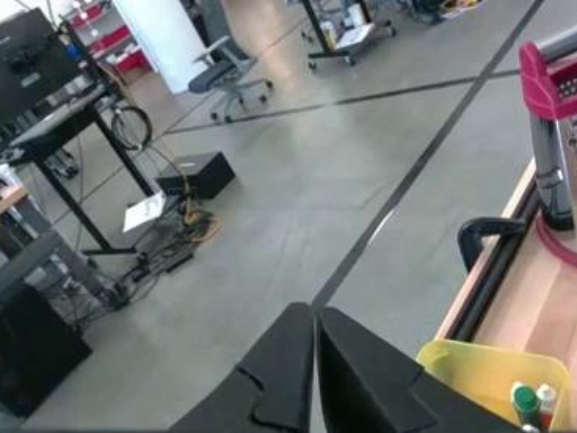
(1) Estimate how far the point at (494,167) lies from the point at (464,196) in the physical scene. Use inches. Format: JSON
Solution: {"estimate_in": 8.5}
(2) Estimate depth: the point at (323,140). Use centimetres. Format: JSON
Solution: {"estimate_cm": 337.2}
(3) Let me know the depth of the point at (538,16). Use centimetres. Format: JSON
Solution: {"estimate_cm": 334.4}
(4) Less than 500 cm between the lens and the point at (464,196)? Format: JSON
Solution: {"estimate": true}
